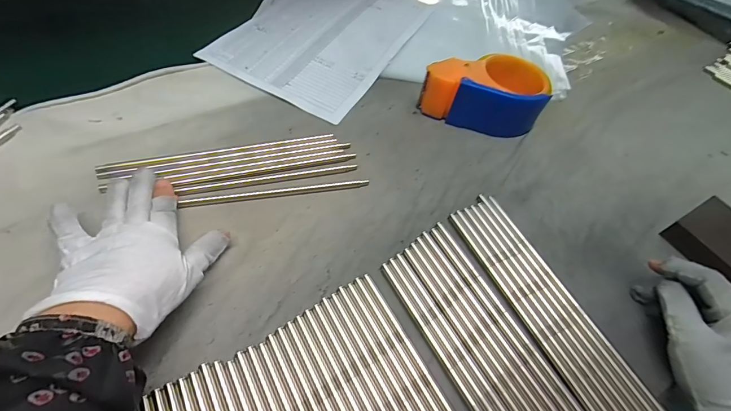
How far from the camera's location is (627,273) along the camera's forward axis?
1.079 ft

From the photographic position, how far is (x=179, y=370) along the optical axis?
0.26m

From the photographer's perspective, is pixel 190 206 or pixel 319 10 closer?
pixel 190 206

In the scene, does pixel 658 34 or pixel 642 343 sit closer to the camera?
pixel 642 343

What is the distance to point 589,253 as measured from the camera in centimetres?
34.1

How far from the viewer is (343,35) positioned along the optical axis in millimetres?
498

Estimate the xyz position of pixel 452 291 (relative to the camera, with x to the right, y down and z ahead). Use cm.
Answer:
(7.3, 7.2, 30.6)

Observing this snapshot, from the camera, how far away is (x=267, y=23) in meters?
0.50

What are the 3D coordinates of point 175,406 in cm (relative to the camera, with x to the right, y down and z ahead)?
(-12.5, 13.3, 24.9)

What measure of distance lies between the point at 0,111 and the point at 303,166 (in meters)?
0.31

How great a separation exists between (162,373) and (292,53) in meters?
0.38

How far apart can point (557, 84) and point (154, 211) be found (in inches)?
19.12

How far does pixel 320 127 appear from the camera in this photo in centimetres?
40.5

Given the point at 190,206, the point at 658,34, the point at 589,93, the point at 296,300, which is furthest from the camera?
the point at 658,34

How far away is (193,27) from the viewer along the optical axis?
2.343ft

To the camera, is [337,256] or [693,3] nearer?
[337,256]

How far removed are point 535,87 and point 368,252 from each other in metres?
0.27

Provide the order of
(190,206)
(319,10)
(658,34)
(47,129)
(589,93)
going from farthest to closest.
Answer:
(658,34)
(319,10)
(589,93)
(47,129)
(190,206)

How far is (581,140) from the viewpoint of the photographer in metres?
0.43

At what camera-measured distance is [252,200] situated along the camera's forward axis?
1.132 feet

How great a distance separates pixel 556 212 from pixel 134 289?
1.199ft

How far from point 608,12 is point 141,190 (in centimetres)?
75.5

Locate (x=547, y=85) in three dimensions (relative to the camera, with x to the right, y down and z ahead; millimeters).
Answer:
(207, -137, 404)
